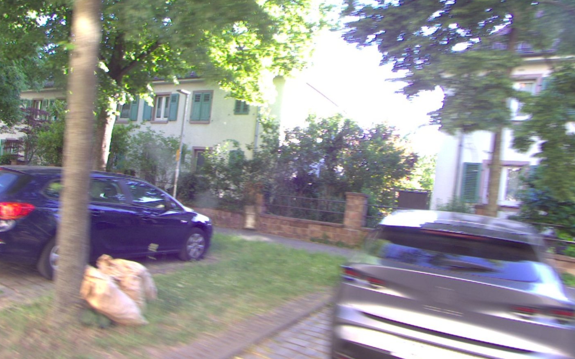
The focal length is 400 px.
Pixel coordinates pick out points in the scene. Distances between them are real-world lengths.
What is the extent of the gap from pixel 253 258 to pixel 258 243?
2.11 metres

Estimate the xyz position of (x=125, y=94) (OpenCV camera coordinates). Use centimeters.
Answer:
(-445, -225, 1091)

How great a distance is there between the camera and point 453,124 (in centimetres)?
618

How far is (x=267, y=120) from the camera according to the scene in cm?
1518

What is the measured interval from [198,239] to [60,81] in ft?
26.2

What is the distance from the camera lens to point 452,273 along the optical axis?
2.83 meters

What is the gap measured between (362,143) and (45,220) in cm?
1525

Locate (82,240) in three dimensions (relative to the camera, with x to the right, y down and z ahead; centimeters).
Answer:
(-175, 50, 330)

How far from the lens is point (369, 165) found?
15714mm

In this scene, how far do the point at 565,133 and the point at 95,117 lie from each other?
822cm

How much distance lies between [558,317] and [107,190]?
5.61 metres

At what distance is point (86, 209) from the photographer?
334 centimetres

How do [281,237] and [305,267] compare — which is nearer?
[305,267]

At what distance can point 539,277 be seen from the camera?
2779 millimetres

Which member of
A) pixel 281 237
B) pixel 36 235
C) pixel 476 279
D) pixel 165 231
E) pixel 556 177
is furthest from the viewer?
pixel 281 237

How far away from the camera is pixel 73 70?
3.31m

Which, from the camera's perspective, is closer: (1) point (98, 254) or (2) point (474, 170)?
(1) point (98, 254)

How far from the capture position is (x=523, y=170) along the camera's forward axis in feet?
38.7

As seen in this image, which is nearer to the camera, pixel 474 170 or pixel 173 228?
pixel 173 228

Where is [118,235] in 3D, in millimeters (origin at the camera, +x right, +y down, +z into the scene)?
(-2578, 812, 5906)

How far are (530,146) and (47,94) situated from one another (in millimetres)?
27643

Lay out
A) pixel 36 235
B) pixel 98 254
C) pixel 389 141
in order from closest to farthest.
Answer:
pixel 36 235 → pixel 98 254 → pixel 389 141

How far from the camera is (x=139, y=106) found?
22.1 metres
